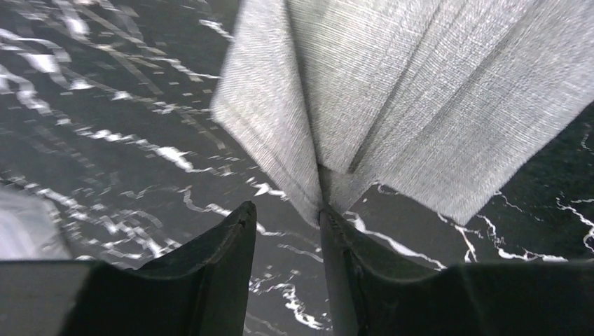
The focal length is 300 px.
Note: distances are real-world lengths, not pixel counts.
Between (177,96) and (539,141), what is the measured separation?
0.634 ft

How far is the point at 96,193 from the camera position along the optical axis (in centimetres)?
27.4

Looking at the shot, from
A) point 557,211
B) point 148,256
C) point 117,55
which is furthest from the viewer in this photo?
point 148,256

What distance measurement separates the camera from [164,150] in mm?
221

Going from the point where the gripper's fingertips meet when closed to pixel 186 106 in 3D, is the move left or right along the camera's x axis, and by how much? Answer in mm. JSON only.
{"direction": "left", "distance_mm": 65}

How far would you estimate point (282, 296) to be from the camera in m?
0.278

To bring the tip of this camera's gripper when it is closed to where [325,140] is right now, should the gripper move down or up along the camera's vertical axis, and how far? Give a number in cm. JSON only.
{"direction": "up", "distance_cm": 3.3}

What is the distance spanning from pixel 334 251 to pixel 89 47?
202mm

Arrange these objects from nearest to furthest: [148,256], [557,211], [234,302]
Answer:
[234,302]
[557,211]
[148,256]

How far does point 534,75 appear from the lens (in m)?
0.119

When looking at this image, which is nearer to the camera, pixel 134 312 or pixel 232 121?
pixel 134 312

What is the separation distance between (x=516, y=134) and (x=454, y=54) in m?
0.045

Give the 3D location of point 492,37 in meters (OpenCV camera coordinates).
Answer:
(0.079, -0.052, 0.117)

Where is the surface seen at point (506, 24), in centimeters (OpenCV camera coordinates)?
(8.2, -5.6, 11.4)

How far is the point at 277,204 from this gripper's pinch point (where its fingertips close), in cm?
6.9

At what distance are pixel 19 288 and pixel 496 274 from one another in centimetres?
5.2

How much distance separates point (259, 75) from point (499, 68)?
101 mm

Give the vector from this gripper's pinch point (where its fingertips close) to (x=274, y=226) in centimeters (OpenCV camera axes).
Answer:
(-1.0, 2.5, 8.1)

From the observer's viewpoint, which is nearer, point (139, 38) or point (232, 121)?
point (232, 121)

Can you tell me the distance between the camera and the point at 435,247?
19.8 cm

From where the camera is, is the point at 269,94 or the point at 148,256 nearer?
the point at 269,94

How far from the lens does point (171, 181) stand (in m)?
0.236

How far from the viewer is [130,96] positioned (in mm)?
203

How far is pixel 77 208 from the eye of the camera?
0.297 metres

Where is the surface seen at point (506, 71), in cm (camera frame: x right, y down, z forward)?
(8.8, -4.1, 12.2)

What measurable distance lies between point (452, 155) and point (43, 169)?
337mm

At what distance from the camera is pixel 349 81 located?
138 millimetres
